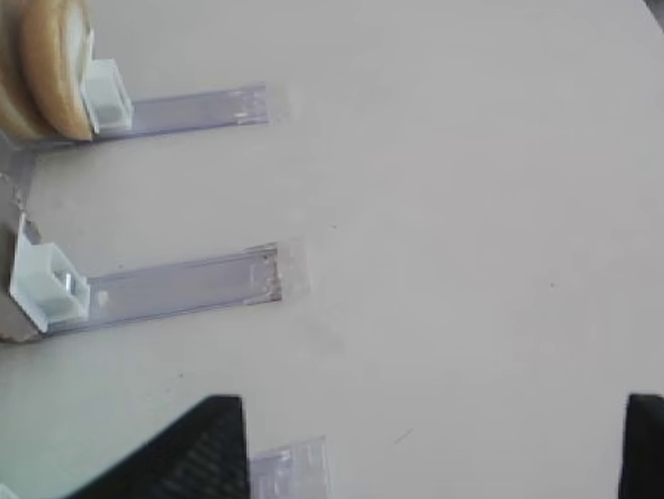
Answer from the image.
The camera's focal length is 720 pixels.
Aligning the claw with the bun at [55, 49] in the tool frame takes 210 mm to the left and 45 mm up.
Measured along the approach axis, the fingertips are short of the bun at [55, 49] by 325 mm.
